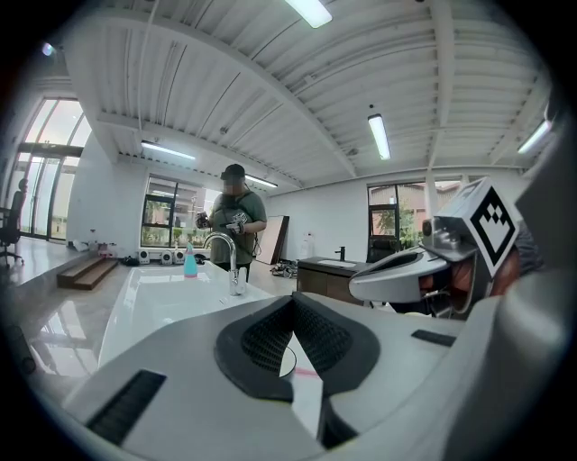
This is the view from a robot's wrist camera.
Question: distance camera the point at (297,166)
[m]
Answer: ~3.336m

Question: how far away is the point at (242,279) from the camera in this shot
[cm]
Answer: ~47.6cm

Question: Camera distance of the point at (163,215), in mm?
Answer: ~3184mm

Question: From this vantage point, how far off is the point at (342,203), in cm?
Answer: ~377.3cm

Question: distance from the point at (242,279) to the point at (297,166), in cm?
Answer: ~342.8cm

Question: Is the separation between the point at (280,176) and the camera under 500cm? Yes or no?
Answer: Yes

